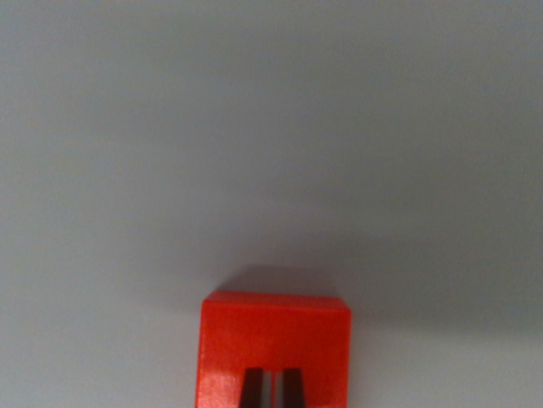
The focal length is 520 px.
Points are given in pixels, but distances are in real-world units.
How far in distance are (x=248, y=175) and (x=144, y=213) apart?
0.04 metres

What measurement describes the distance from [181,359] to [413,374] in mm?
77

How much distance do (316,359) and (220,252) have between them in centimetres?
4.8

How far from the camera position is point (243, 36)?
0.17 m

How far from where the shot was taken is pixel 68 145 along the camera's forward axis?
17.5 cm

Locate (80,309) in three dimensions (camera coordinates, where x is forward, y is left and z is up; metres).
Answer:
(0.174, 0.065, -0.033)

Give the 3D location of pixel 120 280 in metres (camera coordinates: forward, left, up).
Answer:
(0.174, 0.052, -0.024)

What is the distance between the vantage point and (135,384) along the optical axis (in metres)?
0.17

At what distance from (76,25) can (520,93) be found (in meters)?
0.15

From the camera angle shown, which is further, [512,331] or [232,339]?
[512,331]

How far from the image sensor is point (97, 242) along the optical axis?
17.5 cm

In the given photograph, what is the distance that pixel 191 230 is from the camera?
0.570ft

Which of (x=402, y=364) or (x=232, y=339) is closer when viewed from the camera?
(x=232, y=339)

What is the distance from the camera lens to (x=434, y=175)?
0.17 m

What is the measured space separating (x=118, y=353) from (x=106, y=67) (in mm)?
95

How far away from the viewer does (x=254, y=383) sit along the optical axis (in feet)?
0.44

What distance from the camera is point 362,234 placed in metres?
0.17

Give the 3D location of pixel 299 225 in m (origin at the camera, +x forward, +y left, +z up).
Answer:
(0.173, -0.008, -0.005)

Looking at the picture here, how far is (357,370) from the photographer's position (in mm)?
172

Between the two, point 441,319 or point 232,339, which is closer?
point 232,339

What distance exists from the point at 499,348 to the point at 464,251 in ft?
0.11
